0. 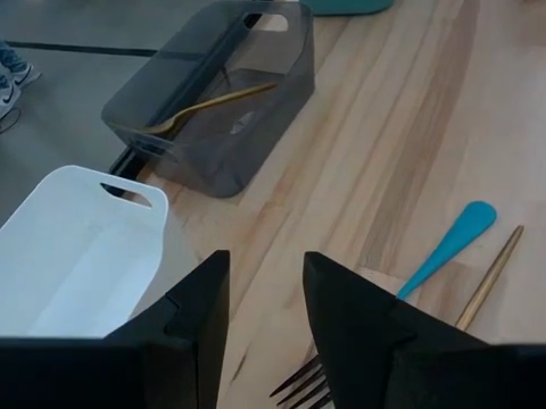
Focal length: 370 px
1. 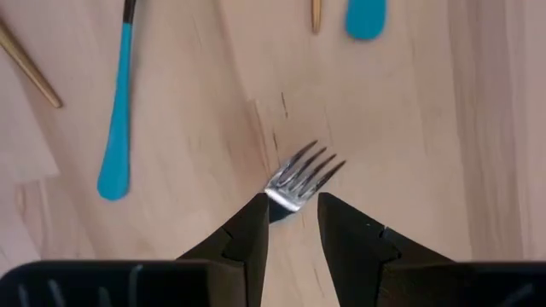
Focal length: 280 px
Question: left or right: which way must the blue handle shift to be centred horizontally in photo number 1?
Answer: right

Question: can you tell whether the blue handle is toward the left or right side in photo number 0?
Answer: right

